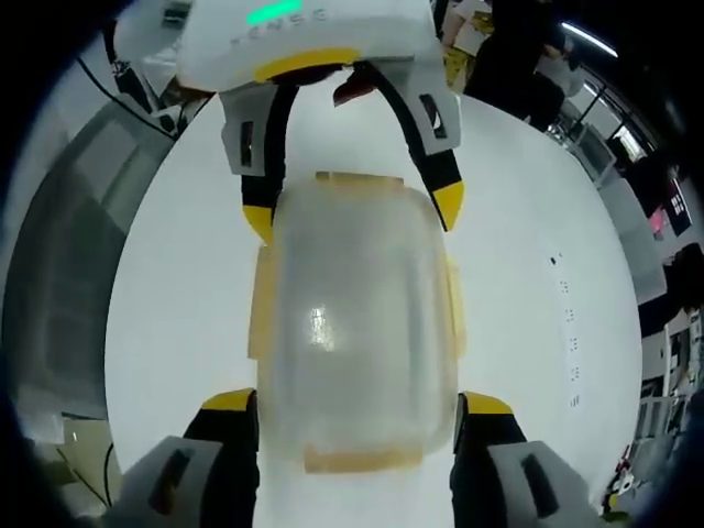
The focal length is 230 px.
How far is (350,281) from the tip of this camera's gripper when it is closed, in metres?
0.065

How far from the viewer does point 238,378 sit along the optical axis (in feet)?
0.537

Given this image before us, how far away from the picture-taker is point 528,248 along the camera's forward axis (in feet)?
0.804

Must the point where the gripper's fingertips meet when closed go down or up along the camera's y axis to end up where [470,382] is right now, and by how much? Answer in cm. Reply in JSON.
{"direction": "down", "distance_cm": 3.9}

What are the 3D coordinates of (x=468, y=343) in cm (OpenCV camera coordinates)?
(10.8, 6.0, 19.4)

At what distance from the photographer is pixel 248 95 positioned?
0.241 feet

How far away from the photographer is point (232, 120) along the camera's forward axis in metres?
0.084

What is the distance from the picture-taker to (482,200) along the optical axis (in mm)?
261

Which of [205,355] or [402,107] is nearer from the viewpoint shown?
[402,107]

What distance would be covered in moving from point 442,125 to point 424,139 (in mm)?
13

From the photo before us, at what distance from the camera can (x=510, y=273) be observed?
0.744ft

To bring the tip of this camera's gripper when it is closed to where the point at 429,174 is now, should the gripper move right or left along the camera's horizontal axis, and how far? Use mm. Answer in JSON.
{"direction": "right", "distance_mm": 31}

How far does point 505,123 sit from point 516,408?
61.3 centimetres

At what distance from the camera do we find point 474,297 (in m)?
0.211

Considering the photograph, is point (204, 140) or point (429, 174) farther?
point (204, 140)

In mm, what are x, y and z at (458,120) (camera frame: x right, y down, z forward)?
(52, -79, 86)

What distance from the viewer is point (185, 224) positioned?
20.6cm

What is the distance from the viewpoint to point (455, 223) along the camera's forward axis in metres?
0.239

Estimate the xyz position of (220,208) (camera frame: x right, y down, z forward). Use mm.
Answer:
(-145, -79, 216)

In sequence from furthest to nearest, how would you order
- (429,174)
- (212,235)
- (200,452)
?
(212,235)
(429,174)
(200,452)

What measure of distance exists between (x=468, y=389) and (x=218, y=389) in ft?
0.728

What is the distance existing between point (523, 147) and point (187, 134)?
67.7 cm

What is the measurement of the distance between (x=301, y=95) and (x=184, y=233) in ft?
1.057

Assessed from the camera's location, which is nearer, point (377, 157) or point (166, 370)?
point (166, 370)

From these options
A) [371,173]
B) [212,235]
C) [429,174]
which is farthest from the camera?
[371,173]

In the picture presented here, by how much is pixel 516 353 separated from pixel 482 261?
0.359 feet

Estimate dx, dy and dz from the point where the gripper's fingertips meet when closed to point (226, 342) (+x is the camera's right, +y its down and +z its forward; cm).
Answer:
(-12.0, -0.2, 4.5)
